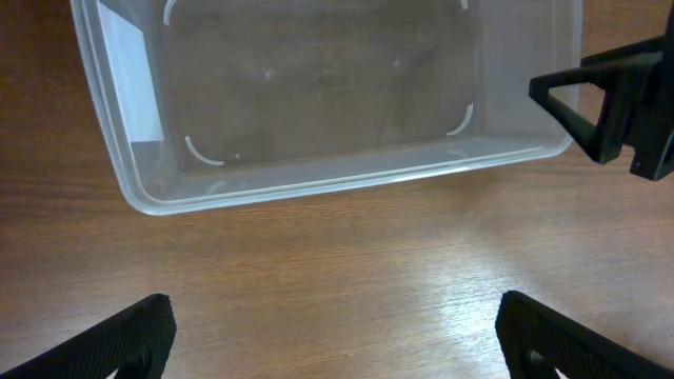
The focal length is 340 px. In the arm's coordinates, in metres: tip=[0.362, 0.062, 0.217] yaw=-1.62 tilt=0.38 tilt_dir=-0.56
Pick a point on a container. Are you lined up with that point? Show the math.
Container: pixel (272, 99)
Spot straight below the gripper: (289, 194)
Offset right in the image ≈ -0.015 m
Offset up in the image ≈ 0.086 m
Image right, in the arm's axes = (cos(yaw), sin(yaw)) = (cos(-1.62), sin(-1.62)) = (-0.049, -0.999)
Image up, in the arm's axes = (-sin(yaw), cos(yaw)) = (0.999, -0.049)
Move = offset right × image right + offset up × image up = -0.015 × (-0.049, -0.999) + 0.086 × (0.999, -0.049) = (0.087, 0.011) m
Target = tip + move = (0.362, 0.062) + (0.087, 0.011) = (0.449, 0.073) m
Distance to move = √(0.087² + 0.011²) = 0.088 m
Lined up (within 0.02 m)? 0.088 ≥ 0.02, so no
